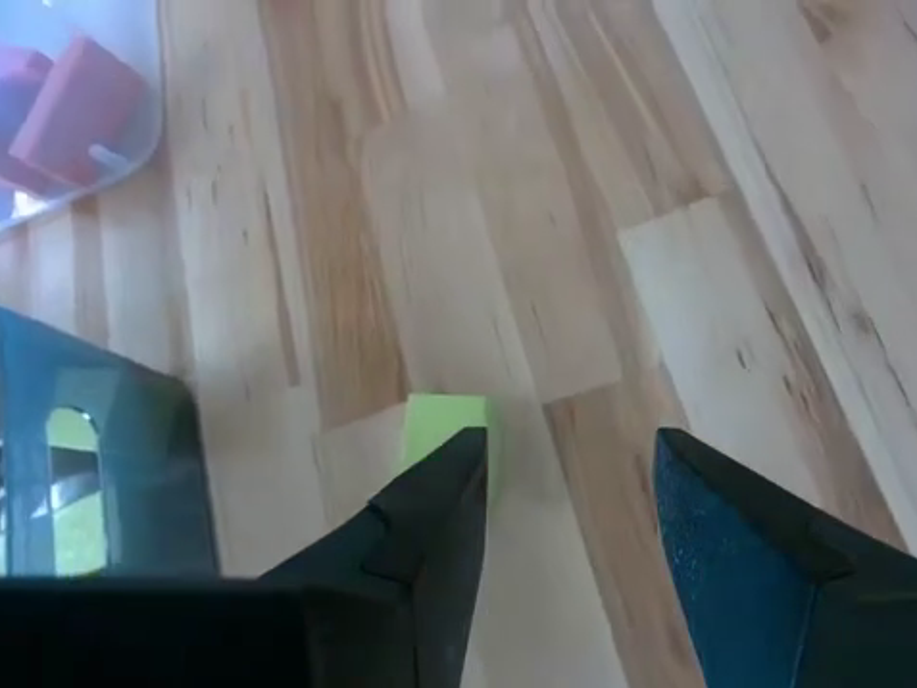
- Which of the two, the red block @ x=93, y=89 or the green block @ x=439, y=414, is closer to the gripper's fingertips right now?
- The green block
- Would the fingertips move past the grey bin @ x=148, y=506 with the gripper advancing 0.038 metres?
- Nope
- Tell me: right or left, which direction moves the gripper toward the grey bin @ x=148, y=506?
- Left
